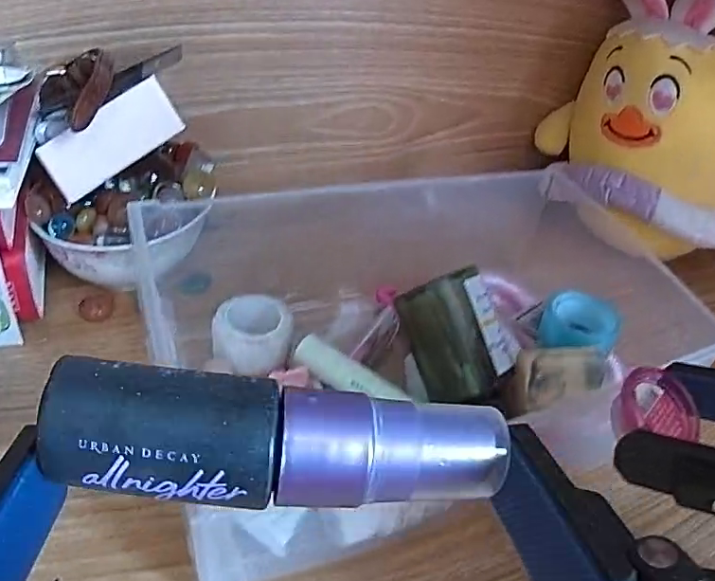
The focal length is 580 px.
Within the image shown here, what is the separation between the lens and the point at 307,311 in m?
0.326

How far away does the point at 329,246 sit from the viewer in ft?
1.022

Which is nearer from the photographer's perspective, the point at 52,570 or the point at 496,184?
the point at 52,570

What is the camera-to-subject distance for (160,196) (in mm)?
293

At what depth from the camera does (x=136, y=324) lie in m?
0.301

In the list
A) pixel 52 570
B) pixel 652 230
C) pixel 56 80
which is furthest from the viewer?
pixel 652 230

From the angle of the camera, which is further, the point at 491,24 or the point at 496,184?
the point at 491,24

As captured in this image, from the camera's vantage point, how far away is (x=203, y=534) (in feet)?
0.490

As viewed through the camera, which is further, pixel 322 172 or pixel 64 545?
pixel 322 172

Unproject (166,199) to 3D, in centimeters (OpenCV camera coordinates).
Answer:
(-10.0, -4.8, 29.3)

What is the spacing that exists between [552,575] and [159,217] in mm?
231

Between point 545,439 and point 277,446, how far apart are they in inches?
5.68

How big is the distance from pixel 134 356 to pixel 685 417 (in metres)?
0.253

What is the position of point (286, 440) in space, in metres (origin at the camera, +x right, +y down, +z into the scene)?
(-0.012, 0.026, 0.098)

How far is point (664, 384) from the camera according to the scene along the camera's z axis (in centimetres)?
18.0

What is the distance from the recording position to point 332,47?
0.360 m

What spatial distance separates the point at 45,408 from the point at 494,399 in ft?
0.622

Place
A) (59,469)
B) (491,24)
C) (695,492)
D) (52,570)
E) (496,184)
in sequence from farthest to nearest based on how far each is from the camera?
(491,24)
(496,184)
(52,570)
(695,492)
(59,469)

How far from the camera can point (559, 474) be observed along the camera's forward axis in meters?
0.098

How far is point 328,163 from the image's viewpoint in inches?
16.29

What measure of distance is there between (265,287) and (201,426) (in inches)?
8.70

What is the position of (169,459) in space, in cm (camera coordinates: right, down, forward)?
(-3.2, 2.9, 9.3)
